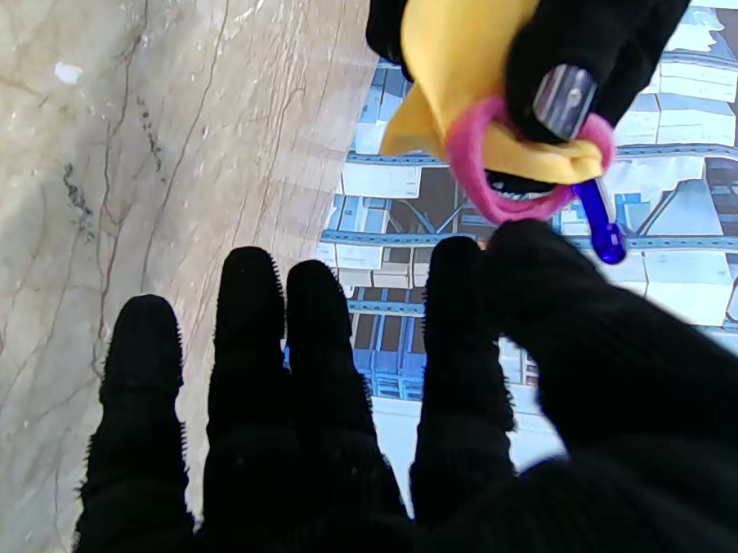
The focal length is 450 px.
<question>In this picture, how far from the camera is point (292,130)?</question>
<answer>Depth: 40.8 centimetres.</answer>
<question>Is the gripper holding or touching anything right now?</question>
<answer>Yes, the black fingers are touching a soft yellow item with a pink ring around it.</answer>
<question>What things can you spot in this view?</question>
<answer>Black fingers, yellow item, pink ring, shiny blue piece, marbled surface, shelves, pale boxes</answer>
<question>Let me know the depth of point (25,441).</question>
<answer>Maybe 16.5 centimetres.</answer>
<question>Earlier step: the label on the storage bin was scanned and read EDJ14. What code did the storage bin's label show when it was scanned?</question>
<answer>EDJ14</answer>
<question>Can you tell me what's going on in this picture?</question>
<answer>Black gloved-looking fingers reach around a yellow item with a pink ring, with a marbled surface on one side and shelves of pale boxes on the other.</answer>
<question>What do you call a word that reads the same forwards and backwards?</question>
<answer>It is called a palindrome.</answer>
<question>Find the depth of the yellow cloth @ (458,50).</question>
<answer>11.7 centimetres, roughly.</answer>
